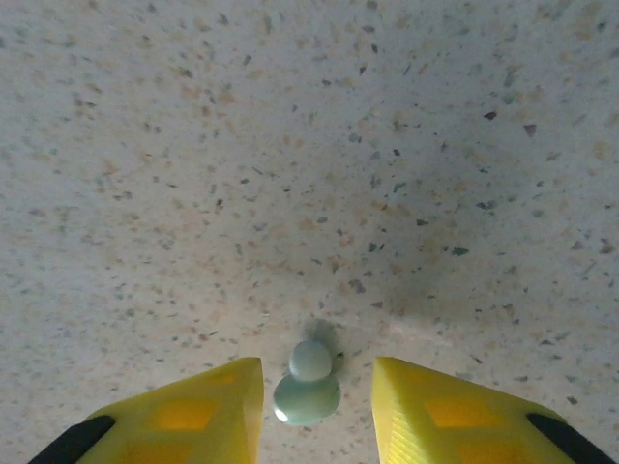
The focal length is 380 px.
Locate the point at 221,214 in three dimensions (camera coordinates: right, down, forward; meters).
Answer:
(-0.025, -0.006, 0.108)

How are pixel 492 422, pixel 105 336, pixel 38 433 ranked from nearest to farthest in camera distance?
pixel 492 422 → pixel 105 336 → pixel 38 433

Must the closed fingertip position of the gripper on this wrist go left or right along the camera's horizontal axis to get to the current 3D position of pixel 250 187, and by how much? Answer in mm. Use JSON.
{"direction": "left", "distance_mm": 17}

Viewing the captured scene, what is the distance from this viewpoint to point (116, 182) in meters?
0.113

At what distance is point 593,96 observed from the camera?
74 mm

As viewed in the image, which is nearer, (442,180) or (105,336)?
(442,180)

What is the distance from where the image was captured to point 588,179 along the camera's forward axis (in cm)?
7.9

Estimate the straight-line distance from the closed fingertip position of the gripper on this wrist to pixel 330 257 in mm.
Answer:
31

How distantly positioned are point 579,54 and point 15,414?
0.258 m

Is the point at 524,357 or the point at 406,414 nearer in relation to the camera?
the point at 406,414

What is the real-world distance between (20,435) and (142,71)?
201 millimetres

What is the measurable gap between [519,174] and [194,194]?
83 mm

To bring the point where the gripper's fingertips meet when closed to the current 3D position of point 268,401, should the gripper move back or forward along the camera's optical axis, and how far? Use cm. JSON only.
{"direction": "forward", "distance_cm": 3.9}

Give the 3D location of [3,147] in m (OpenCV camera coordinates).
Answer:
(-0.099, -0.029, 0.121)

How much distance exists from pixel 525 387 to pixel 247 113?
104 mm

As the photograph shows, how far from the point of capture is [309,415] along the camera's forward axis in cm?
11.0

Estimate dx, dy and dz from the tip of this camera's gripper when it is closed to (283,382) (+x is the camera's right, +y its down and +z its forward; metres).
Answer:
(-0.010, 0.010, 0.023)

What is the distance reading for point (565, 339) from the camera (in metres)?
0.094

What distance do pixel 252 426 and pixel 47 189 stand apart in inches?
3.99

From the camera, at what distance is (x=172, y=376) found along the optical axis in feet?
0.463

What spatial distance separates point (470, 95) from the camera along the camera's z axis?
79mm

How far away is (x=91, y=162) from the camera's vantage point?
0.372 feet

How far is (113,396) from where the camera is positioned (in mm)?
157

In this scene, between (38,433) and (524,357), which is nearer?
(524,357)

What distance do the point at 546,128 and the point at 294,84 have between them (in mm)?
55

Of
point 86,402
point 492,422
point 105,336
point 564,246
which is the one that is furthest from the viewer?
point 86,402

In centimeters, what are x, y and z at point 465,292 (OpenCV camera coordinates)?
(4.0, 1.4, 9.7)
